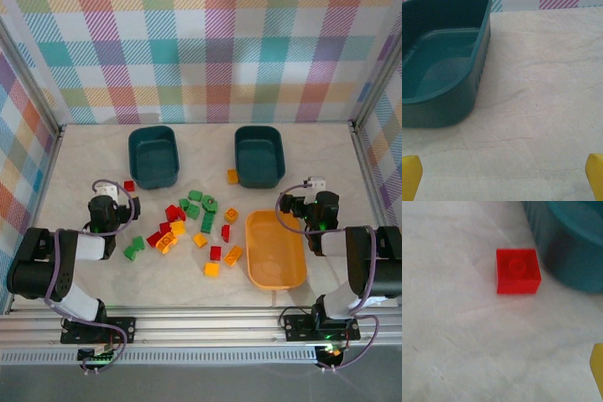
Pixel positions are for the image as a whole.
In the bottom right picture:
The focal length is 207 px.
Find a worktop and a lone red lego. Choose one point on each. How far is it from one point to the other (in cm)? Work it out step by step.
Worktop: pixel (415, 256), depth ≈ 18.9 cm
Lone red lego: pixel (517, 271), depth ≈ 15.6 cm
Difference across the image ≈ 9.0 cm
Depth difference = 18.9 - 15.6 = 3.3 cm
Distance = √(difference across the image² + depth difference²) = √(9.0² + 3.3²) = 9.6 cm
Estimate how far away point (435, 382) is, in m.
0.130
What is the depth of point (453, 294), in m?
0.168
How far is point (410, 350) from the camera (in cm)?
14.1
